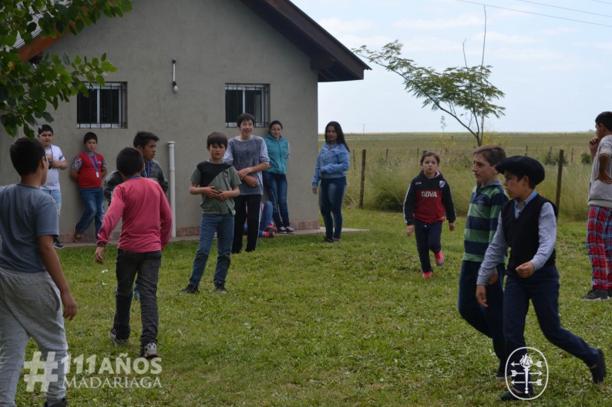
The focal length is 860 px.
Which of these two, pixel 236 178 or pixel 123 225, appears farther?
pixel 236 178

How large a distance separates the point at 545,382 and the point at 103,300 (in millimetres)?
5086

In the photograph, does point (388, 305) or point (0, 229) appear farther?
point (388, 305)

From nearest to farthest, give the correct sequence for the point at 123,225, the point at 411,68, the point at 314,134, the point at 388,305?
1. the point at 123,225
2. the point at 388,305
3. the point at 314,134
4. the point at 411,68

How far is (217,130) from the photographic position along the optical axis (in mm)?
15002

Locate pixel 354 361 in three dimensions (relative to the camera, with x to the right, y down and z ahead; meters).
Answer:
(0.38, 1.24, 6.72)

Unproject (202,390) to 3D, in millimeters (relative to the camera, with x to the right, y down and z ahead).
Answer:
(-723, 1307, 5996)

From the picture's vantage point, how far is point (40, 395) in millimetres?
5909

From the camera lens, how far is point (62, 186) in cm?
1371

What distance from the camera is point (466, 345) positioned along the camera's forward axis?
23.8 feet

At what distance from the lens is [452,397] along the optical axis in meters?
5.85

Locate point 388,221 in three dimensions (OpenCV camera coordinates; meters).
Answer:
(1.79, 0.40, 18.72)

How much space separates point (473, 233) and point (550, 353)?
52.6 inches

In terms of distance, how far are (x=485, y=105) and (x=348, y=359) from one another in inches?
610

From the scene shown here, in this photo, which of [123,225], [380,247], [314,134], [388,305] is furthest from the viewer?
[314,134]

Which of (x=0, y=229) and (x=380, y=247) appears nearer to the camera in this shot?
(x=0, y=229)

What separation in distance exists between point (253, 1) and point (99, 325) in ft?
28.2

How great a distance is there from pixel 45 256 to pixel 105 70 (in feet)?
3.97

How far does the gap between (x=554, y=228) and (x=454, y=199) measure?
49.3 feet

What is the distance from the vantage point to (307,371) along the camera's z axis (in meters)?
6.47

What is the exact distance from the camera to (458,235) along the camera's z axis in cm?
1604

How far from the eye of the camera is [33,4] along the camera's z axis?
17.7ft

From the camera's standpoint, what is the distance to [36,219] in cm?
502
